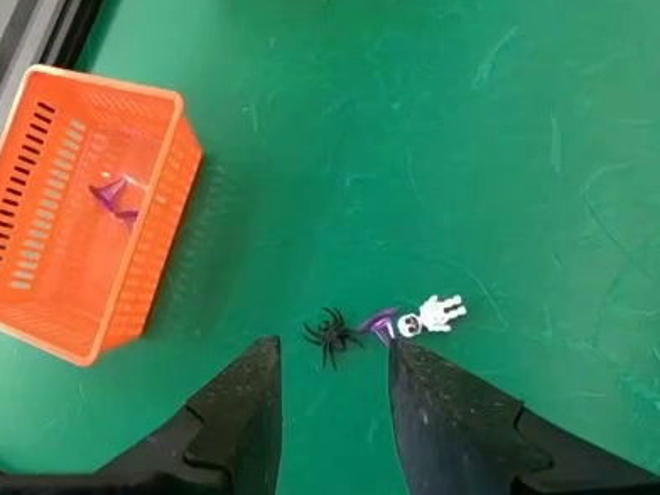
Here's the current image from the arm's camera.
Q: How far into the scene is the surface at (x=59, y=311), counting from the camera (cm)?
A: Close to 33 cm.
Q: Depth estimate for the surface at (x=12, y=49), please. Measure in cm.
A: That's 152 cm.
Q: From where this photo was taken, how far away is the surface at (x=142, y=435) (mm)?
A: It's about 318 mm away.
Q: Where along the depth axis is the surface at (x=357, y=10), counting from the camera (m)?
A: The surface at (x=357, y=10) sits about 0.34 m away.
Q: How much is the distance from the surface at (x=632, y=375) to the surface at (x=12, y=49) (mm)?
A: 1755 mm or so.
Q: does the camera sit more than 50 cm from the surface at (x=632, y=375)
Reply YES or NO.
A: NO
